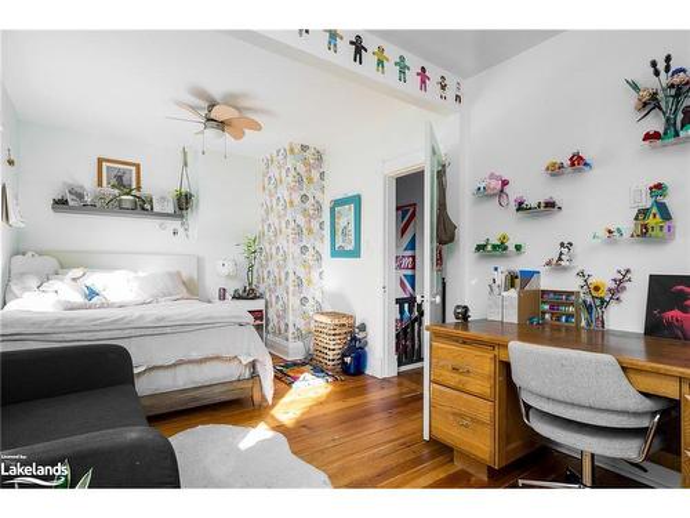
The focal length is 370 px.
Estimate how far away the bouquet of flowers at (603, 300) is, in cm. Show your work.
Opposite edges: (586, 270), (586, 327)
Physical span ≈ 30.7 cm
Span in pixels = 327 - 270 = 57 px
Depth = focal length * physical span / span in pixels = 370 * 30.7 / 57 = 199.3 cm
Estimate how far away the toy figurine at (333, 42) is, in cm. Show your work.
Opposite edges: (333, 29), (333, 53)
Physical span ≈ 13.2 cm
Span in pixels = 53 - 29 = 24 px
Depth = focal length * physical span / span in pixels = 370 * 13.2 / 24 = 203.5 cm
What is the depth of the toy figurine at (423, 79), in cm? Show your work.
Opposite edges: (421, 66), (426, 91)
Physical span ≈ 17.7 cm
Span in pixels = sqrt((426 - 421)^2 + (91 - 66)^2) = 25 px
Depth = focal length * physical span / span in pixels = 370 * 17.7 / 25 = 262.0 cm
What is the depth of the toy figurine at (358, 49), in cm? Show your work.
Opposite edges: (355, 35), (362, 64)
Physical span ≈ 17.6 cm
Span in pixels = sqrt((362 - 355)^2 + (64 - 35)^2) = 30 px
Depth = focal length * physical span / span in pixels = 370 * 17.6 / 30 = 217.1 cm
